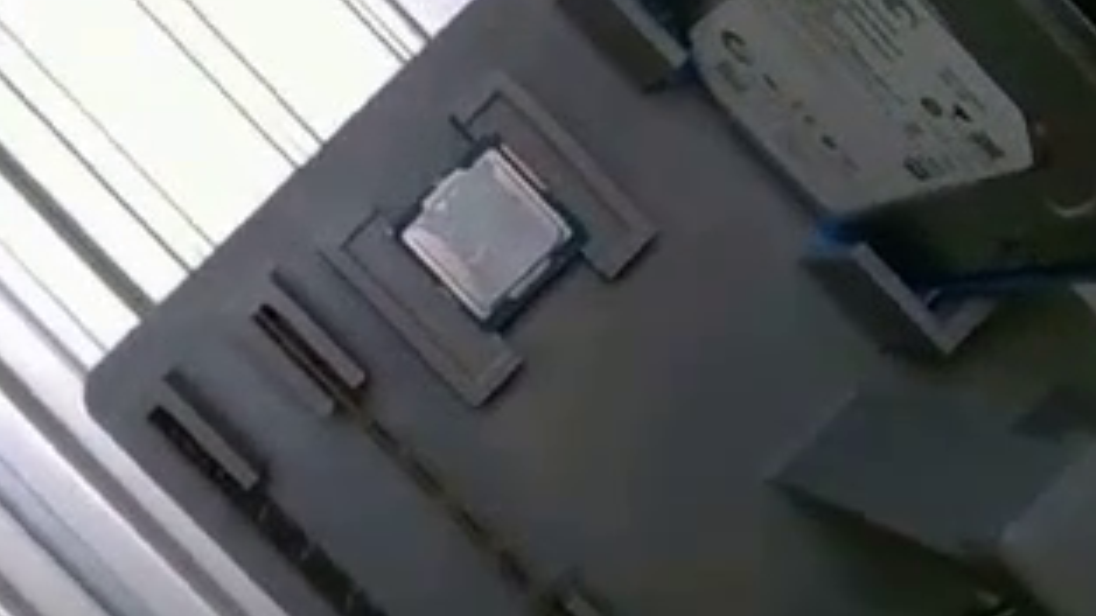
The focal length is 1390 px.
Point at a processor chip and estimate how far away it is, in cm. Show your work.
Location: (481, 232)
Endpoints: (439, 183), (538, 282)
Size in pixels = sqrt((538 - 439)^2 + (282 - 183)^2) = 140 px
Real size ≈ 3.5 cm
Distance = focal length * real size / size in pixels = 1390 * 3.5 / 140 = 34.8 cm
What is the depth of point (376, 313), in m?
0.352
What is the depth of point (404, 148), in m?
0.352
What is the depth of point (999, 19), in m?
0.223
